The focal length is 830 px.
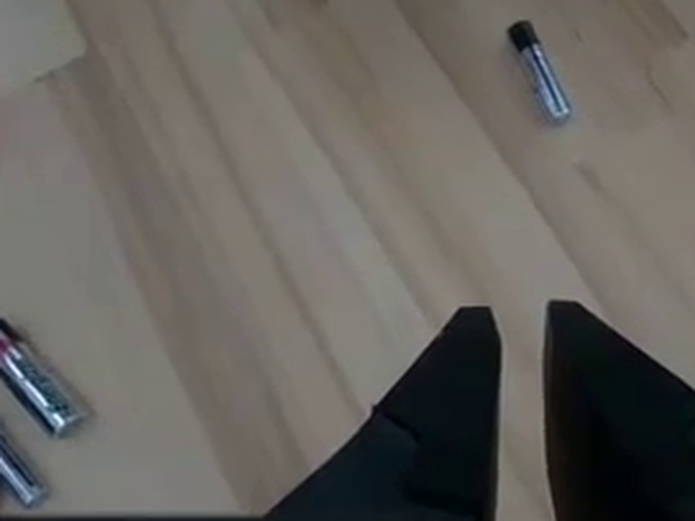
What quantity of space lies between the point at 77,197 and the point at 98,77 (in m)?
0.051

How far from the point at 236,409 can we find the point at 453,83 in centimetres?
14.8

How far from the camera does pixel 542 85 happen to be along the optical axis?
12.29 inches

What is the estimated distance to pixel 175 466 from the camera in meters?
0.301

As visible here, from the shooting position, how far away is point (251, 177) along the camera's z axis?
324mm

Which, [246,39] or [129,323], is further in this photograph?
[246,39]

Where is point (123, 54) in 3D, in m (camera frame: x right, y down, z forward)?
(-0.091, -0.084, 0.343)

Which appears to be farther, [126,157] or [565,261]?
[126,157]

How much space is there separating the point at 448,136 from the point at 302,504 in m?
0.268

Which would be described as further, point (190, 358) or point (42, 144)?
point (42, 144)

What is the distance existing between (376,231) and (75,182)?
0.119m

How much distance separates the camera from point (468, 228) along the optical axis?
0.310 meters

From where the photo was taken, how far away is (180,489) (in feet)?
0.980

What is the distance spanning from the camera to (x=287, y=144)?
32.6 cm

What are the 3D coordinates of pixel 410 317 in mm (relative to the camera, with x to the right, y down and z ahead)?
(23, 20, 304)

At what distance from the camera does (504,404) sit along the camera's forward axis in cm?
29.3

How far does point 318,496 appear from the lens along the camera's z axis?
0.063 m

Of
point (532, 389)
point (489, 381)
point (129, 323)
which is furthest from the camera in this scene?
point (129, 323)

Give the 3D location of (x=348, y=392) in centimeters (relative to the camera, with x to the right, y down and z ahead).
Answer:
(0.1, 4.6, 30.0)

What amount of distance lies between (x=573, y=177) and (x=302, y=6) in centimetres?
13.1

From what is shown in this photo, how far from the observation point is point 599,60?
32.0 cm

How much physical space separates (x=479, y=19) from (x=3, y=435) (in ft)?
0.776

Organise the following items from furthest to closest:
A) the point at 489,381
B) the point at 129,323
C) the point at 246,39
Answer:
the point at 246,39, the point at 129,323, the point at 489,381
